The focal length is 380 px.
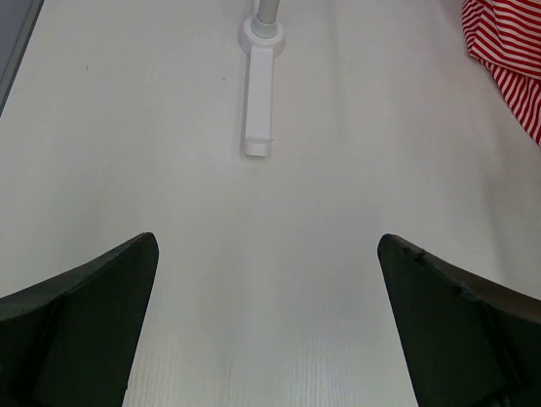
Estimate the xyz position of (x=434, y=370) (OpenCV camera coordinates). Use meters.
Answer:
(0.045, 0.046, 0.104)

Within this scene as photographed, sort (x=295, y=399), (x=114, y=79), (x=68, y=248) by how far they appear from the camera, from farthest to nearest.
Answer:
(x=114, y=79) → (x=68, y=248) → (x=295, y=399)

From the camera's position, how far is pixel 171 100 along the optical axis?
46.6 cm

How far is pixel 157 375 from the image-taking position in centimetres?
35.8

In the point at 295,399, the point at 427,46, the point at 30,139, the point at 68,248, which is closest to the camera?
the point at 295,399

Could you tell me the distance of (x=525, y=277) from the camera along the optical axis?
1.428 feet

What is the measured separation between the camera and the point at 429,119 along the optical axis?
1.648 feet

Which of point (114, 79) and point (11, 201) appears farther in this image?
point (114, 79)

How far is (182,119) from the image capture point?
458 millimetres

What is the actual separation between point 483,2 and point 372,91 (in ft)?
0.803

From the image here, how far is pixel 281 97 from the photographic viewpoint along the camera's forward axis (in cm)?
48.7

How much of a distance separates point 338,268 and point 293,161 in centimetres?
13.6

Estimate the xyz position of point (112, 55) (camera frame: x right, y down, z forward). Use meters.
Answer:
(-0.202, -0.189, 0.481)

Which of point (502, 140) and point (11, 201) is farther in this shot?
point (502, 140)

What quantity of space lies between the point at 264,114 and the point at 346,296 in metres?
0.228

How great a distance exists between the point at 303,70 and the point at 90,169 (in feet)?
0.967

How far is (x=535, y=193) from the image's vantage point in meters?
0.479

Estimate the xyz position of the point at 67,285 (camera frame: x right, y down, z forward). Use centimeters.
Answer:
(-5.0, 2.0, 9.4)

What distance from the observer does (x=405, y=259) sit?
126 millimetres

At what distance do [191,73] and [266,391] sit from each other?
379 mm

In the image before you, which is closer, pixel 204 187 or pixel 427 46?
pixel 204 187

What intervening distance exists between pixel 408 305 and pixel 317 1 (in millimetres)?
550

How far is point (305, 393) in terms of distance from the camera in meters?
0.365
